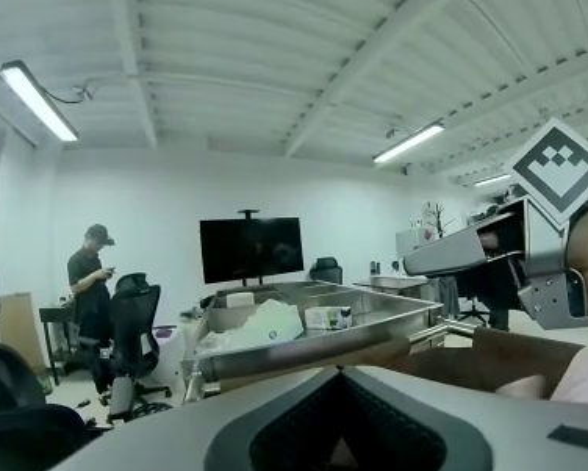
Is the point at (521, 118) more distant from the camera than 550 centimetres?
nope

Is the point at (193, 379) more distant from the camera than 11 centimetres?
yep

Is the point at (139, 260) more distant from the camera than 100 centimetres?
yep

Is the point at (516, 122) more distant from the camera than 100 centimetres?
yep

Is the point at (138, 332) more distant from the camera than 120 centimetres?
yep

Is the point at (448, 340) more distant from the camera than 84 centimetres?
nope

